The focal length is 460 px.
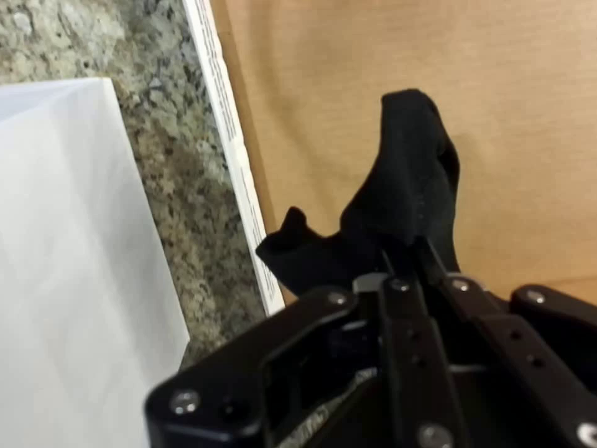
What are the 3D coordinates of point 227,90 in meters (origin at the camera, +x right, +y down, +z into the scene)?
(-0.045, -0.086, 0.297)

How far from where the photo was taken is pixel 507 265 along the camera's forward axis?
0.370m

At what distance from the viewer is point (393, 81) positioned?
1.000 feet

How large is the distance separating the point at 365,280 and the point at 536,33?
24.1 centimetres

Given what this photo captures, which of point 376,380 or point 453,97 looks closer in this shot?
point 376,380

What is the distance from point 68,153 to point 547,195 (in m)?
0.329

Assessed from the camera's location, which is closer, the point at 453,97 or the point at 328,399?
the point at 328,399

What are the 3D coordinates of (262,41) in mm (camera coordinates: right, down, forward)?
(-23, -118, 297)

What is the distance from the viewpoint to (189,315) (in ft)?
1.325

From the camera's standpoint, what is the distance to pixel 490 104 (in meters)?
0.310

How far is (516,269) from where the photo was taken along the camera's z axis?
14.62 inches

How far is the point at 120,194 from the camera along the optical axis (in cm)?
31.3

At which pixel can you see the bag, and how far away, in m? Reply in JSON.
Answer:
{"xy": [36, 249], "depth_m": 0.226}

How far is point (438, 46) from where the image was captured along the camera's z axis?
11.54 inches

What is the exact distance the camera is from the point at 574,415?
0.071 meters

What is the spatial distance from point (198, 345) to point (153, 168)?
170 mm

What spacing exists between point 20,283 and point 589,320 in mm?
222

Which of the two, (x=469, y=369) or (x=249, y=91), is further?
(x=249, y=91)
